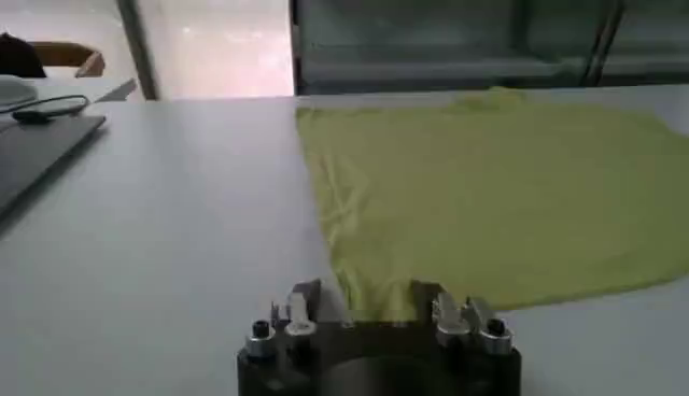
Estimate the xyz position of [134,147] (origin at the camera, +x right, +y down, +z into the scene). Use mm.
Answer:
(-262, -67, 437)

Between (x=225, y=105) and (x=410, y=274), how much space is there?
47.1cm

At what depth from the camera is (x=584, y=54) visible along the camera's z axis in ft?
3.844

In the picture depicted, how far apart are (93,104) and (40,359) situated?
538mm

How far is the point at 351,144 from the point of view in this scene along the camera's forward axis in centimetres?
44.5

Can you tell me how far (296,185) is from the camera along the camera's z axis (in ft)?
1.168

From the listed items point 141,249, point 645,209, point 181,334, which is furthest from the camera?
point 645,209

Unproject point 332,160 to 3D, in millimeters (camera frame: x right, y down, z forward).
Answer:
(-15, -47, 404)

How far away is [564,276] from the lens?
0.244 m

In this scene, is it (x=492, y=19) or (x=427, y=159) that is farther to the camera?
(x=492, y=19)

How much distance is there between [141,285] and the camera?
23.7 cm

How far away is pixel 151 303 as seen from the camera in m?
0.224

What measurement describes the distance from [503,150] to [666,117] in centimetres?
32.4

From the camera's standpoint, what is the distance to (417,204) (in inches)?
12.73

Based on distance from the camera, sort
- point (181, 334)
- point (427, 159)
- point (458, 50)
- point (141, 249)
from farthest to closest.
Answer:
1. point (458, 50)
2. point (427, 159)
3. point (141, 249)
4. point (181, 334)

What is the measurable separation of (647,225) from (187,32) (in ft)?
5.762

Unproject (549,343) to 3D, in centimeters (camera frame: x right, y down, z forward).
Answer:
(11.6, 8.0, 20.0)

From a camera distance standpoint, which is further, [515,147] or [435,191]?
[515,147]

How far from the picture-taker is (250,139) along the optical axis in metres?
0.460

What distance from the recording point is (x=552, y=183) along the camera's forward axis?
0.362 metres

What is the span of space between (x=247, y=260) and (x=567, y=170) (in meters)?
0.348

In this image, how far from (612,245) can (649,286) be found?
4.2 centimetres

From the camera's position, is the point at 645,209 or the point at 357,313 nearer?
the point at 357,313
